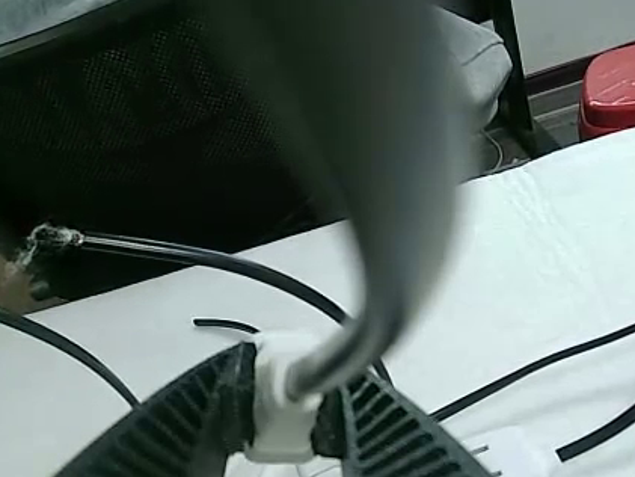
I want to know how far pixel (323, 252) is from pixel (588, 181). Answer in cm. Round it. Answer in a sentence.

The direct distance between pixel (323, 252) and pixel (588, 181) works out to 16 centimeters.

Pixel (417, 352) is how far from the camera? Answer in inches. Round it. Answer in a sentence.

The camera sees pixel (417, 352) at a depth of 13 inches.

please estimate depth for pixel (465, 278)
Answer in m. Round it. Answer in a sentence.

The estimated depth of pixel (465, 278) from the camera is 0.37 meters.

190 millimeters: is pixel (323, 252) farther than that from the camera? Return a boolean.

true

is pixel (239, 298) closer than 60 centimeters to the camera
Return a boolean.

true

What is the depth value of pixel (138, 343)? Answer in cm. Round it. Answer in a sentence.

Relative to the camera, pixel (138, 343) sits at a depth of 42 centimeters.

